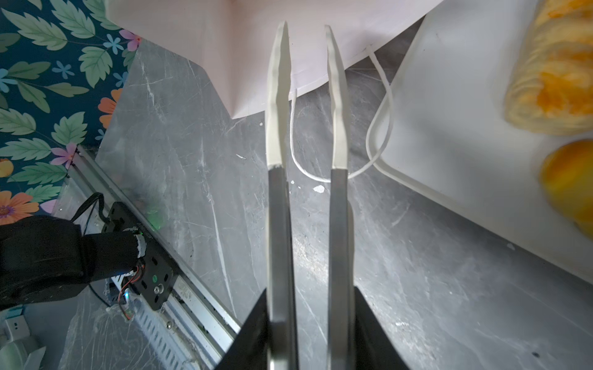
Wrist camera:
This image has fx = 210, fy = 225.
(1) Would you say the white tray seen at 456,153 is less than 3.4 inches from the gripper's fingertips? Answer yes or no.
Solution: No.
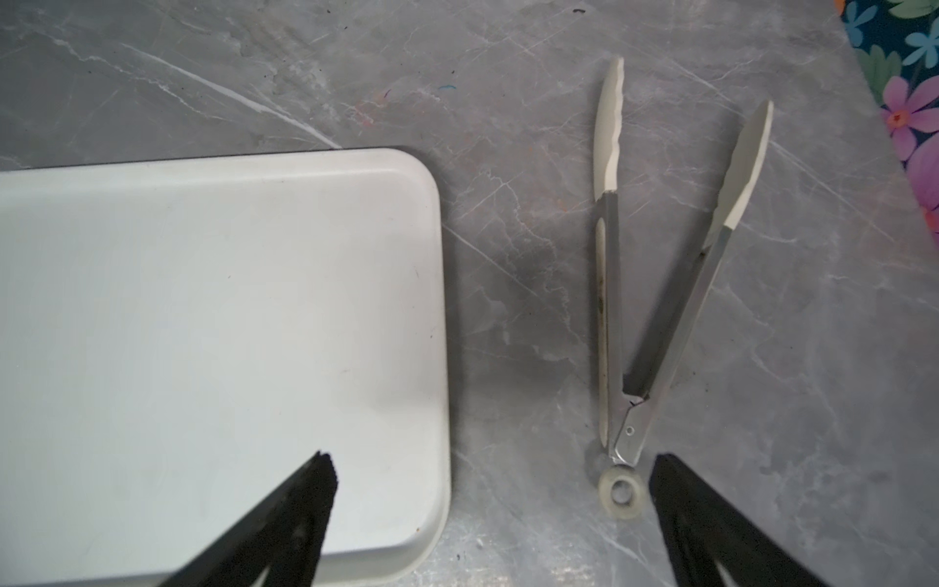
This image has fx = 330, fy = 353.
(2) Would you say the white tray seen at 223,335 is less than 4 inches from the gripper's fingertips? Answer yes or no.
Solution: No.
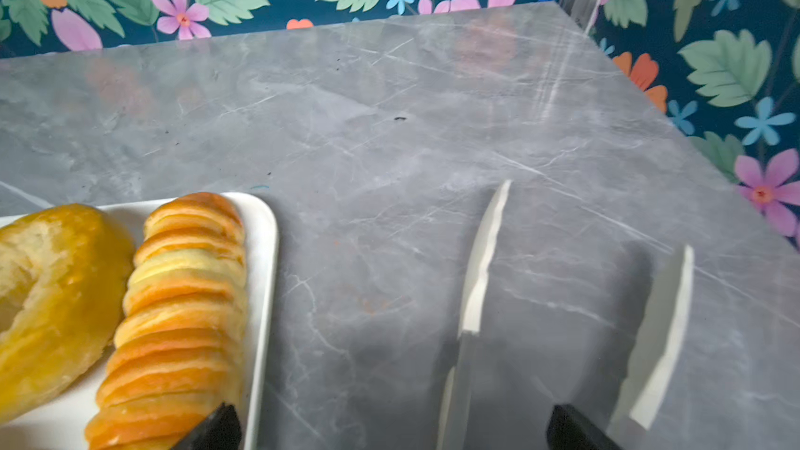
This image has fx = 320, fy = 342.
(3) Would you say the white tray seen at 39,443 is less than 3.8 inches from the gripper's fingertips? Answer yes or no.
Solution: No.
